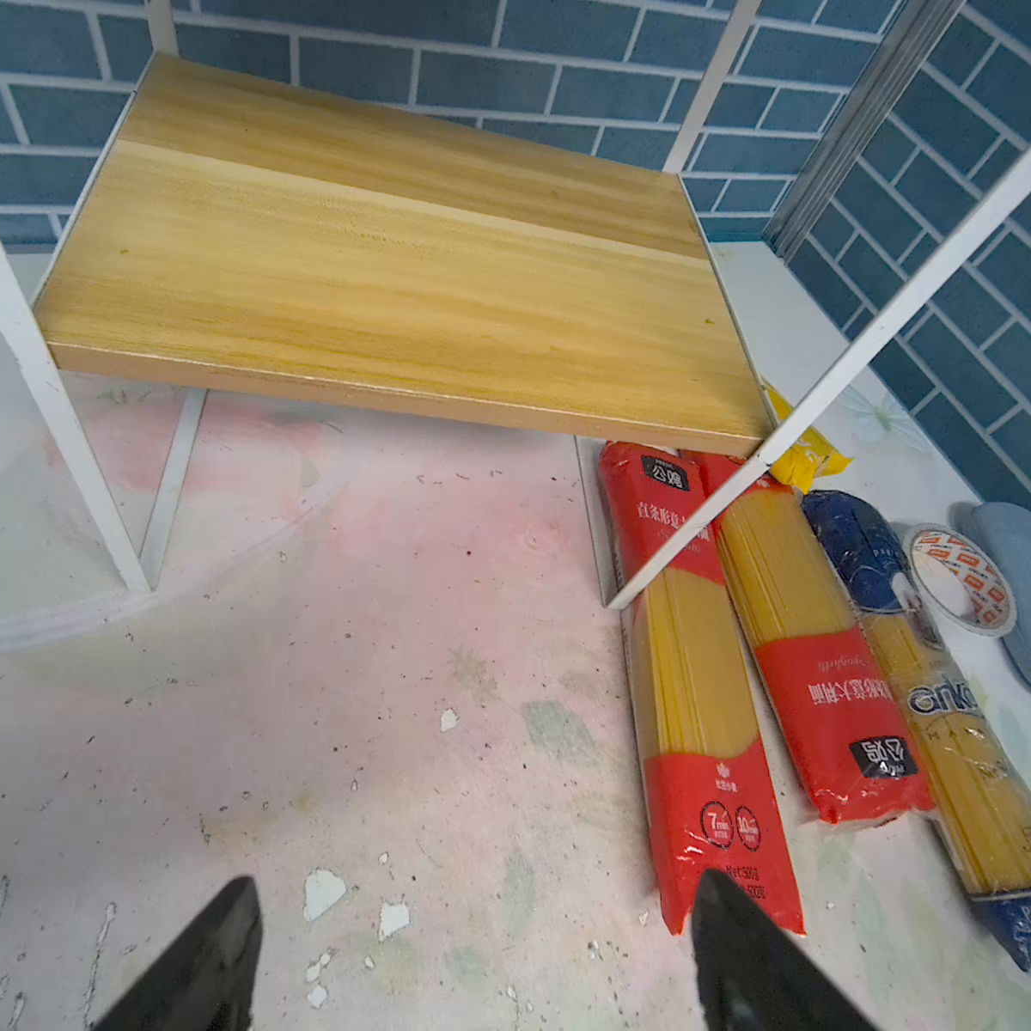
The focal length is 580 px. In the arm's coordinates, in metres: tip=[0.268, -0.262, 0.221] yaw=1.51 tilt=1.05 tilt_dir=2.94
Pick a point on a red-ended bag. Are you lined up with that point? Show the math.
Red-ended bag: at (841, 721)
Going straight down, the gripper lands at: (366, 922)
Error right in the picture ≈ 0.268 m
Error up in the picture ≈ 0.095 m
Picture right, in the arm's axes = (cos(yaw), sin(yaw)) = (cos(1.51), sin(1.51)) = (0.061, 0.998)
Picture up, in the arm's axes = (-sin(yaw), cos(yaw)) = (-0.998, 0.061)
Move = error right × picture right + error up × picture up = 0.268 × (0.061, 0.998) + 0.095 × (-0.998, 0.061) = (-0.078, 0.273) m
New position = tip + move = (0.268, -0.262) + (-0.078, 0.273) = (0.190, 0.011) m
Distance to move = √((-0.078)² + 0.273²) = 0.284 m
Lined up (within 0.02 m)? 0.284 ≥ 0.02, so no
